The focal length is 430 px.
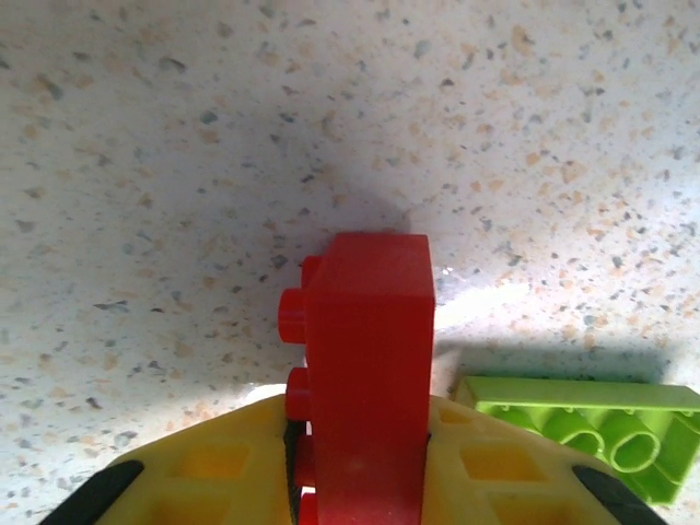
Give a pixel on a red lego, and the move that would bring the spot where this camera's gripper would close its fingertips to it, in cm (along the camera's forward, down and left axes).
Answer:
(366,350), offset (-2.8, -2.1, -0.1)

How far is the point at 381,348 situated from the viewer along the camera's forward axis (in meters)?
0.07

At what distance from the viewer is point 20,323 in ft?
0.29

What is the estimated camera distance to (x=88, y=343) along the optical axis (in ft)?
0.31

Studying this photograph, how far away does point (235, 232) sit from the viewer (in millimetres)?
89

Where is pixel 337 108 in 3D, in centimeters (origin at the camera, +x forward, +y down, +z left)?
(8.3, -3.0, 0.2)

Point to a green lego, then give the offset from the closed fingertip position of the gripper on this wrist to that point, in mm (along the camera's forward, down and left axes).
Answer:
(585, 421), offset (12, 6, -57)

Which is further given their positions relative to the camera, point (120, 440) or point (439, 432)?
point (120, 440)

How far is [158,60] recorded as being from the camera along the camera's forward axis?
0.250 ft

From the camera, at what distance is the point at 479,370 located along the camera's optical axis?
10.8 cm

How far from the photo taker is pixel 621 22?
8.3 cm

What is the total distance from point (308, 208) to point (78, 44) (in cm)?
5.0

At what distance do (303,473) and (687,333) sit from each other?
0.10 meters

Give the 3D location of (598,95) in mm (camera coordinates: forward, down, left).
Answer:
(87, -34, -52)

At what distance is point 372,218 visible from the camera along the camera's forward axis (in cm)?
9.1

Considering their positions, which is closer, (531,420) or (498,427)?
(498,427)

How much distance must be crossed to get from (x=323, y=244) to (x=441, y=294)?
0.03m

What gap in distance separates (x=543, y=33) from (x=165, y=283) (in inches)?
3.61
